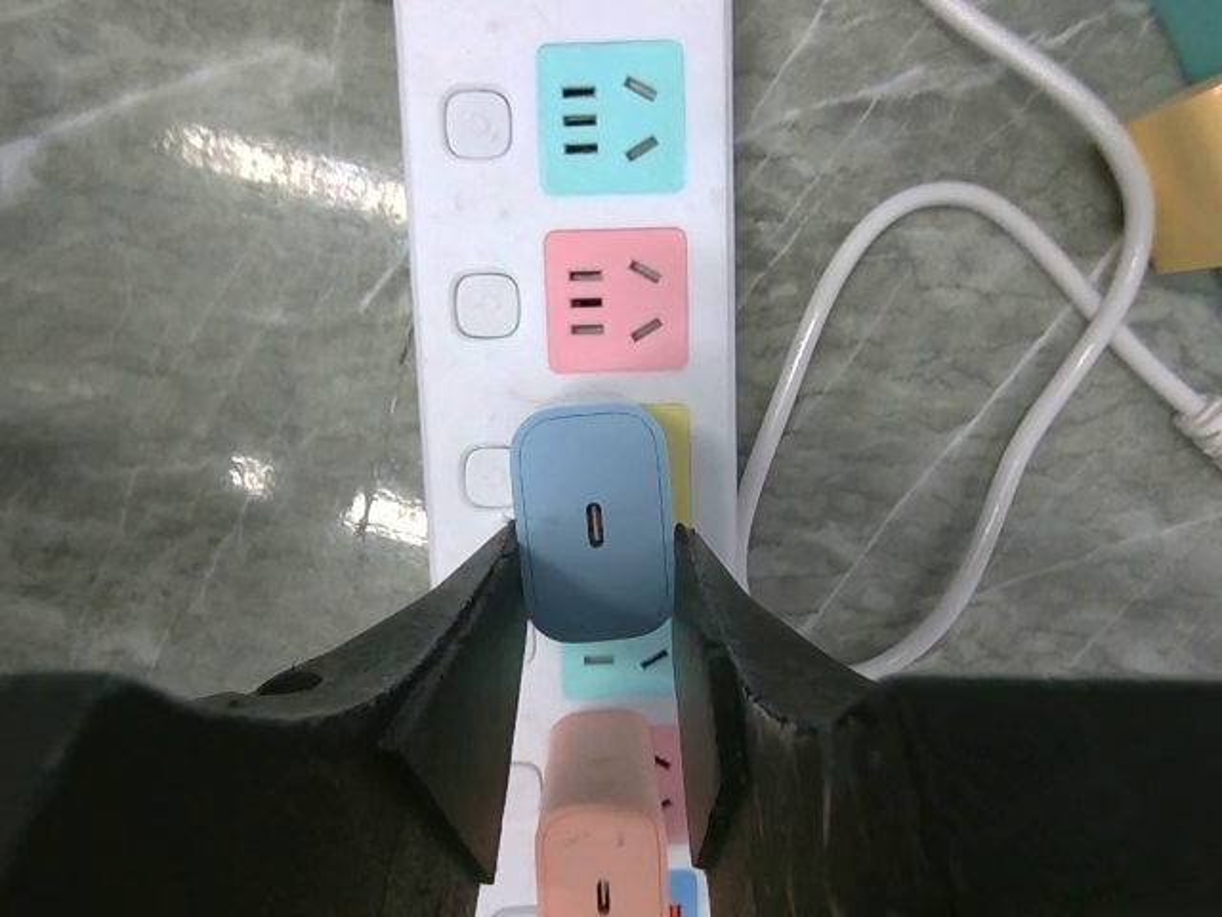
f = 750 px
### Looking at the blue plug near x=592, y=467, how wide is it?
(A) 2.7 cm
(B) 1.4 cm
A

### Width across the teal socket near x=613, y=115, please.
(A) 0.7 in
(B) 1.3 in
B

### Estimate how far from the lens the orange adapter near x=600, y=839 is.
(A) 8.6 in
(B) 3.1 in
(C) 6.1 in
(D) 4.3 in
C

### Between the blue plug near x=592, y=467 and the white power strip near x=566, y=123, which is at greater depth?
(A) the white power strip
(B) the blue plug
A

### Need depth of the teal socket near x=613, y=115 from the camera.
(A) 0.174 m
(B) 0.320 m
A

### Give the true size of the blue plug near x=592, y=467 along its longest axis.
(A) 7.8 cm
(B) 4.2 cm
B

